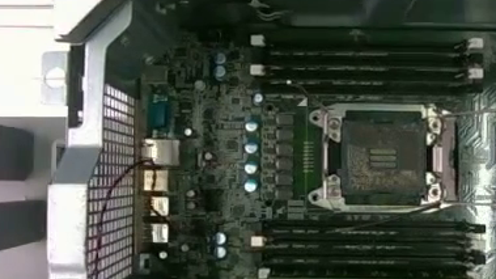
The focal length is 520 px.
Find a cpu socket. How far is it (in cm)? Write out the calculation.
Pixel: (386, 153)
Opposite edges: (322, 157), (452, 157)
Apparent span = 452 − 322 = 130 px
True span ≈ 8.8 cm
Distance = focal length × true span / apparent span = 520 × 8.8 / 130 = 35.2 cm
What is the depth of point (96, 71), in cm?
23.1
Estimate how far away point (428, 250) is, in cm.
35.9
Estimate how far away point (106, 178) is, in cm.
26.8
